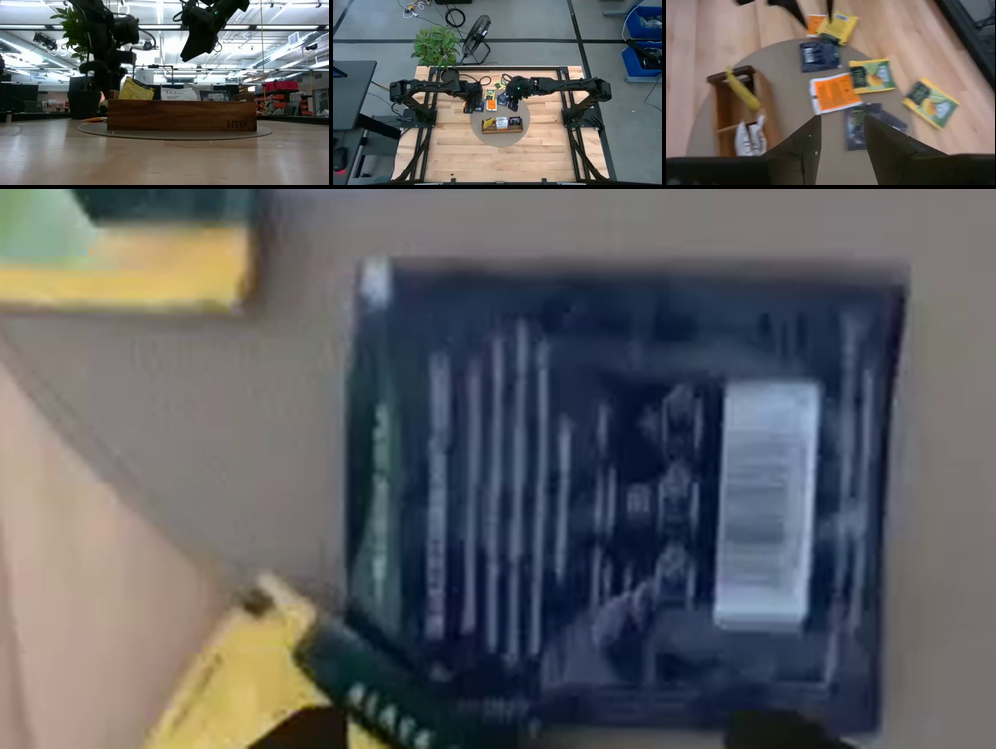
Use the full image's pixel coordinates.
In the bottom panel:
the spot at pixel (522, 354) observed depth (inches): 6.4
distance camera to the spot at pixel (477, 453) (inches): 6.3
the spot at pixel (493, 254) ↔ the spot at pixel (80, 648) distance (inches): 3.5
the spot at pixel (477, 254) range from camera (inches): 6.5
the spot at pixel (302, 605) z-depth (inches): 6.4
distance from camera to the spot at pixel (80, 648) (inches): 6.9
